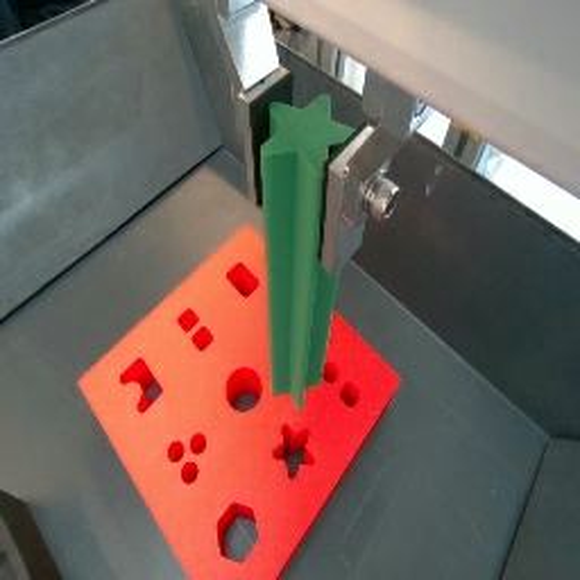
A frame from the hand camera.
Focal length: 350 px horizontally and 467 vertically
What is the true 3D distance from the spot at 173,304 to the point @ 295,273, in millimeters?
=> Somewhere around 261 mm.
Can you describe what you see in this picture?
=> I see two metal gripper fingers and a tall green star-shaped peg above a red board with holes of various shapes, inside a grey bin.
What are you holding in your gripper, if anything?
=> A green star-shaped peg.
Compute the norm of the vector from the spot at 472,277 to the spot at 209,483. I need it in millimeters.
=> Roughly 301 mm.
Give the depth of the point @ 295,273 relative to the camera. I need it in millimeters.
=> 155 mm, roughly.
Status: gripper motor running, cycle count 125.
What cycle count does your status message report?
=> The cycle count is 125.
